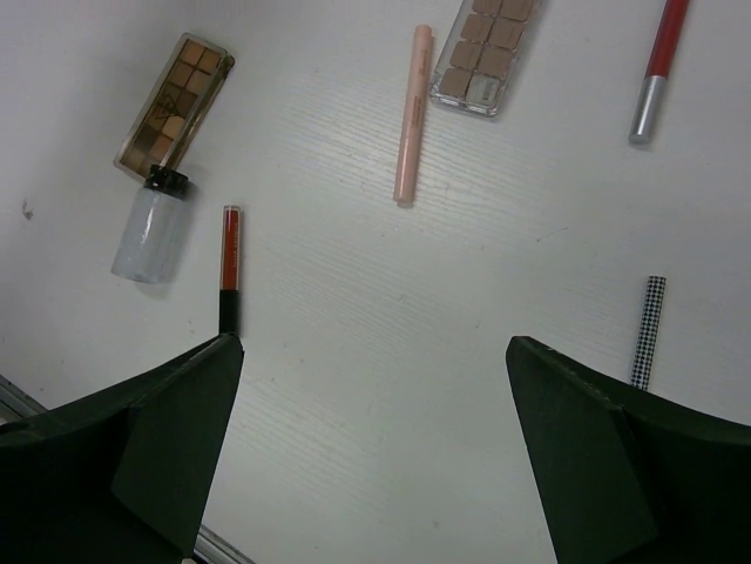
If the image were displayed upside down on a monitor, which of the brown eyeshadow palette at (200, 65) or the checkered pencil at (655, 284) would a viewer see further up the screen?
The checkered pencil.
Which direction, left or right, must x grow across the image so that the pale pink slim pencil at (413, 123) gets a larger x than the checkered pencil at (655, 284)?
Left.
Which direction would be a mistaken instruction for sliding from the checkered pencil at (655, 284) over to the brown eyeshadow palette in this image, left or right?
Right.
To pass between the pale pink slim pencil at (413, 123) and the brown eyeshadow palette without going around either, which side of the brown eyeshadow palette should the fingers skim past, left or right?
Right.
